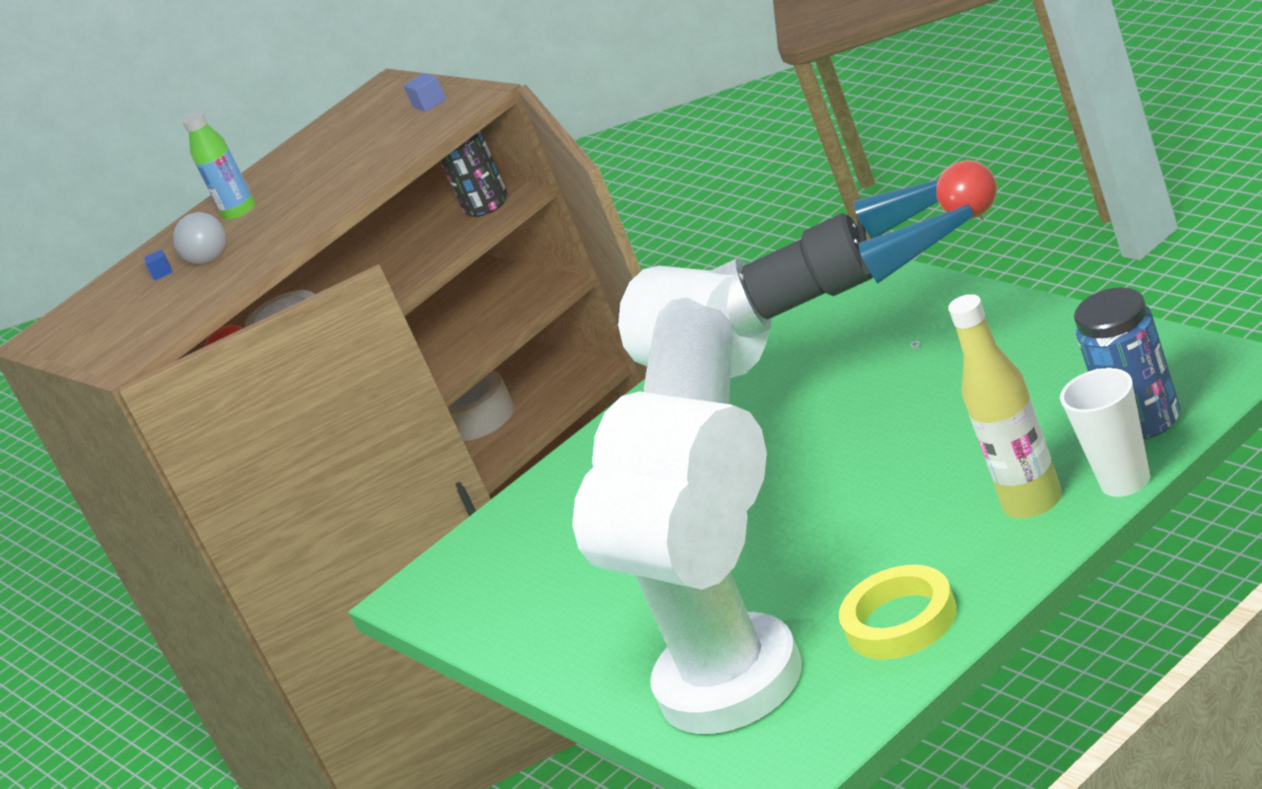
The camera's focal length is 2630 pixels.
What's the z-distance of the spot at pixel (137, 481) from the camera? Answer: About 3.3 m
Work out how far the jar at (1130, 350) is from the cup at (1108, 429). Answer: About 0.1 m
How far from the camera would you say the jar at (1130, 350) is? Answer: About 2.5 m
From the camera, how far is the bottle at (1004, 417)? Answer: About 2.5 m
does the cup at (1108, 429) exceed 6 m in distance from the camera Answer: No
